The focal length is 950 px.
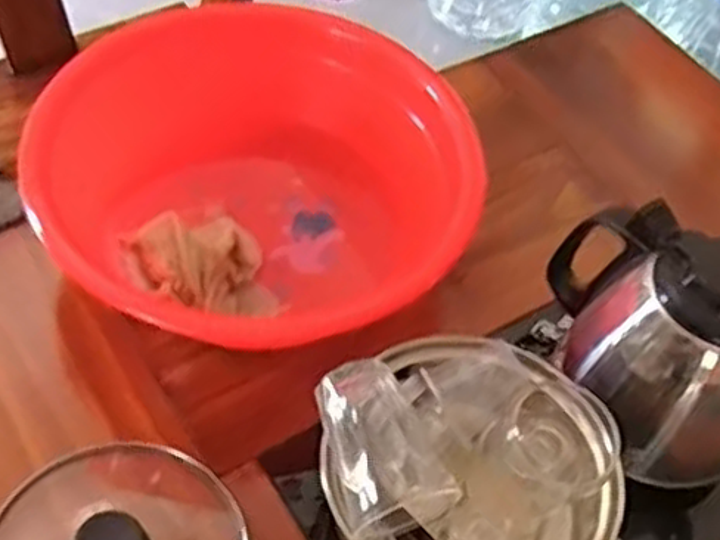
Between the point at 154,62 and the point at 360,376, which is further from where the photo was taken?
the point at 154,62

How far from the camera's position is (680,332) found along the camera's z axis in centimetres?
55.6

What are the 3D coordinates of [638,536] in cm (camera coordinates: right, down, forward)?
(20.1, 19.3, 69.3)

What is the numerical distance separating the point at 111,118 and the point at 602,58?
458 millimetres

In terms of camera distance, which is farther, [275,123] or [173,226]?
[275,123]

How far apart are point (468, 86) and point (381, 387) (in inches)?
16.18

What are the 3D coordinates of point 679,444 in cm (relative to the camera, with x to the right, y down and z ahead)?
(20.0, 11.0, 60.2)

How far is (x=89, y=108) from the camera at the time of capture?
66.6 centimetres

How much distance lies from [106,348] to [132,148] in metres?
0.16

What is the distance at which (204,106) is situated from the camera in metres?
0.73

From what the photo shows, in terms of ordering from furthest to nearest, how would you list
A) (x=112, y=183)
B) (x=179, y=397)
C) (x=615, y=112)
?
(x=615, y=112) → (x=112, y=183) → (x=179, y=397)

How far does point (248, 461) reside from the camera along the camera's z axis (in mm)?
604

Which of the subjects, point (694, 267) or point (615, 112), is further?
point (615, 112)

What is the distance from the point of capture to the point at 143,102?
694 millimetres

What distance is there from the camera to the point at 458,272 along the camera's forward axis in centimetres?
72.3

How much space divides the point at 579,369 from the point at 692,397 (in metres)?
0.07

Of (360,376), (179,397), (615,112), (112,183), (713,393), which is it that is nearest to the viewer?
(360,376)

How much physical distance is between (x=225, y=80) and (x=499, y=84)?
10.51 inches

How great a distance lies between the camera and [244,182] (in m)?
0.79

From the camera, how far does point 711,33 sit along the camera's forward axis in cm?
152.8

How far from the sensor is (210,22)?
69.4cm

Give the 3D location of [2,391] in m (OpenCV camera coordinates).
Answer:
(-0.240, 0.082, 0.631)

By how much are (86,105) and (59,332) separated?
161 millimetres
